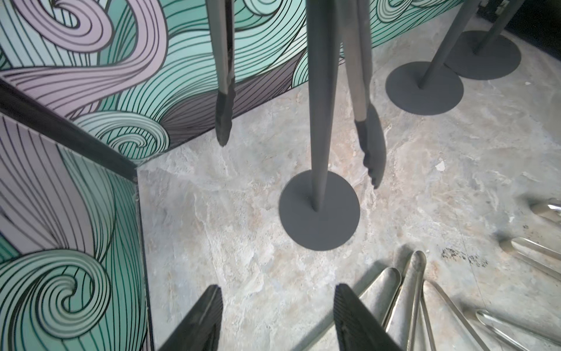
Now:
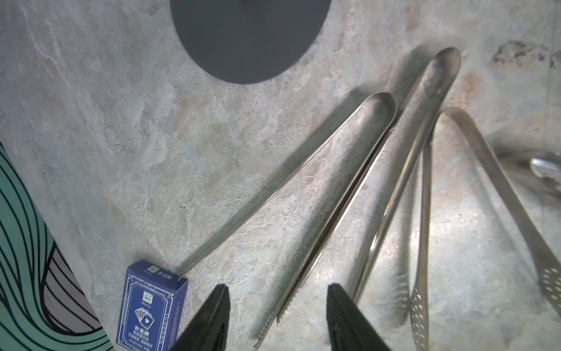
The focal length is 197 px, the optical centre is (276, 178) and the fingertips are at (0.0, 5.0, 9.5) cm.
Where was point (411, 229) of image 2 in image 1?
out of view
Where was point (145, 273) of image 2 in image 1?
out of view
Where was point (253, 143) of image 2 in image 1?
[319, 285]
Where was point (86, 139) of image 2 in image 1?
[209, 270]
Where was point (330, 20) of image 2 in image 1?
[359, 226]
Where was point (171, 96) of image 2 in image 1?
[271, 251]
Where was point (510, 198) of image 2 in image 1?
[479, 338]
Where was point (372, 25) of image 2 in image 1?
[380, 231]
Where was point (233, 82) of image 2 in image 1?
[309, 248]
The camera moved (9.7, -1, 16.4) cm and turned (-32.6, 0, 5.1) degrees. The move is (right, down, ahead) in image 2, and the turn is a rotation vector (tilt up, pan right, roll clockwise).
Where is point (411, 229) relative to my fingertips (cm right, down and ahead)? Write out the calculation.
In image 1: out of view, so can't triangulate
Depth by eye ≈ 16.5 cm
Right of the camera ≈ 11.3 cm
Down from the camera ≈ 3.9 cm
Offset = (right, down, depth) − fingertips = (11.3, 3.9, 16.5) − (0.0, 5.0, 9.5) = (11.3, -1.1, 7.0) cm
Between the fingers? no
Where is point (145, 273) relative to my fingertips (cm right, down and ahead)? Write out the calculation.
In image 1: out of view, so can't triangulate
Depth by eye ≈ 20.2 cm
Right of the camera ≈ -13.5 cm
Down from the camera ≈ 9.1 cm
Offset = (right, down, depth) − fingertips = (-13.5, 9.1, 20.2) − (0.0, 5.0, 9.5) = (-13.5, 4.1, 10.7) cm
Between the fingers? no
